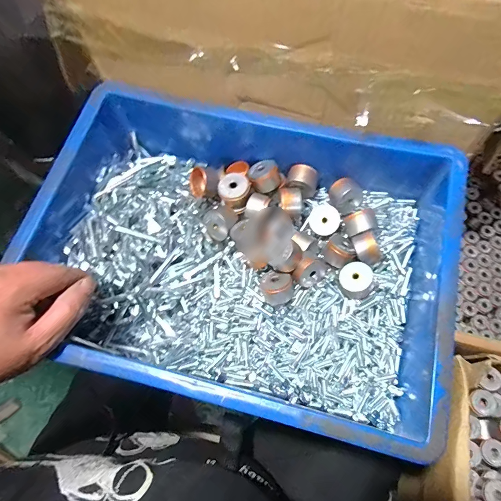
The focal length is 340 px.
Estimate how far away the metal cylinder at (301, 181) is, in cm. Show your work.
Endpoints: (303, 164), (303, 198)
Real size ≈ 4.1 cm
Apparent size = 198 − 164 = 34 px
Depth = focal length × real size ÷ apparent size = 340 × 4.1 ÷ 34 = 41.0 cm
